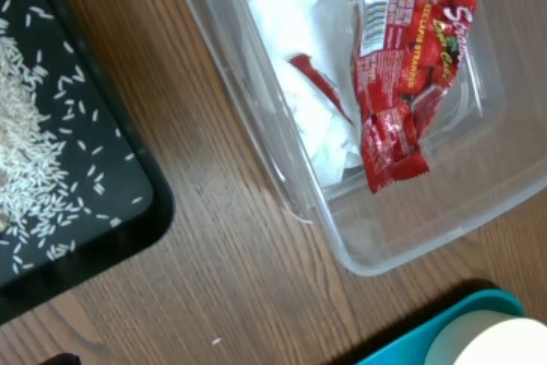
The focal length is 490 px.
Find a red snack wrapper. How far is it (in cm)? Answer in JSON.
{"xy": [415, 18], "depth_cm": 27.1}
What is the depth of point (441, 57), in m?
0.287
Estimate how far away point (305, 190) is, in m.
0.259
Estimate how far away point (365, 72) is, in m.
0.291
